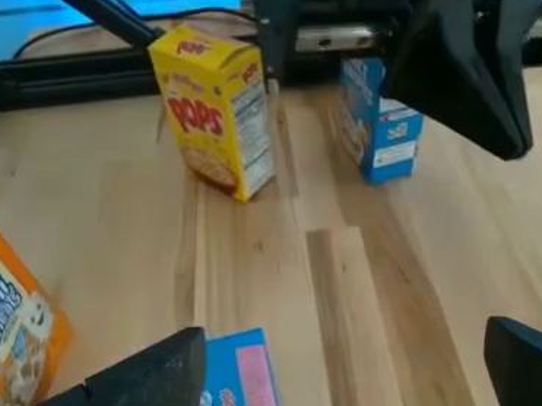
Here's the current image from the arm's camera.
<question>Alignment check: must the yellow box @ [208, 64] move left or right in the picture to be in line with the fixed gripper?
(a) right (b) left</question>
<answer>a</answer>
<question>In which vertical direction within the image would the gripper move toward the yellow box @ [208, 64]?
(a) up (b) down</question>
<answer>a</answer>
